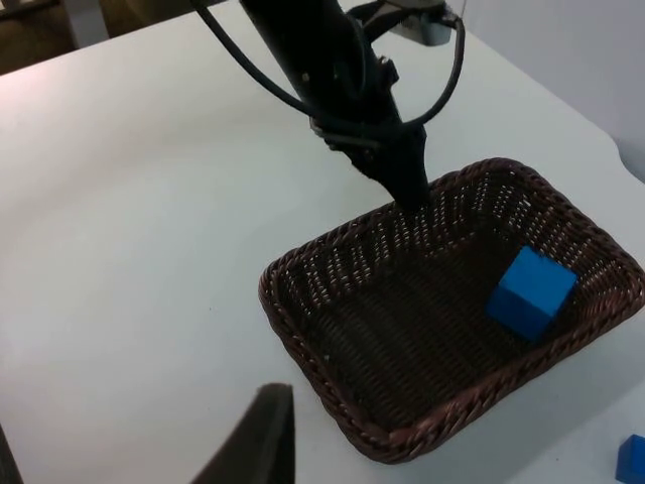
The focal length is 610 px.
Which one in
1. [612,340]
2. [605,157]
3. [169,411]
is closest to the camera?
[169,411]

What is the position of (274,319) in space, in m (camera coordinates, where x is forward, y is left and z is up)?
(0.482, 0.037, -0.047)

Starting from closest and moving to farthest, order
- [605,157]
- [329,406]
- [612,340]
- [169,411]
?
[329,406], [169,411], [612,340], [605,157]

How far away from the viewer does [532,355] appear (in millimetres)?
477

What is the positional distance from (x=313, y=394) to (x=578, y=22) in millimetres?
506

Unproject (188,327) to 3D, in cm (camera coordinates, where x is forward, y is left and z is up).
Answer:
(54.8, 11.8, -6.0)

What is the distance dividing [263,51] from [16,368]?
0.481 metres

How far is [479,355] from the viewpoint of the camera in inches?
21.08

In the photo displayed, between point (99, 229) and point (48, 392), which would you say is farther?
point (99, 229)

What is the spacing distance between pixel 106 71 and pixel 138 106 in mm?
78

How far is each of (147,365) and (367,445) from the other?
0.681 ft

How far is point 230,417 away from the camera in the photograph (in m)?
0.500

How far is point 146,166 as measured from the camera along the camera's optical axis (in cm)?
66.1

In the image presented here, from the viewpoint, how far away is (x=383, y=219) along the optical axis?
0.549 meters

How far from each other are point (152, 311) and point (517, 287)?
12.57 inches

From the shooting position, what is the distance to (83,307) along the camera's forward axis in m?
0.556

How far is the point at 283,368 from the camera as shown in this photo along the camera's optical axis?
0.528 metres

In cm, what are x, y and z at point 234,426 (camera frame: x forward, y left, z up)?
(49.7, 7.0, -13.4)

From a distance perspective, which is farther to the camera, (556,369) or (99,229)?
(99,229)

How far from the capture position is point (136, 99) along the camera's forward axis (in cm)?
72.3

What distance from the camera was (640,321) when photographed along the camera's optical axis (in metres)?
0.572

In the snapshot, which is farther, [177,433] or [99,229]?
[99,229]

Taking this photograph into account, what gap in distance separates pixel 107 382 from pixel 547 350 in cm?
35.6
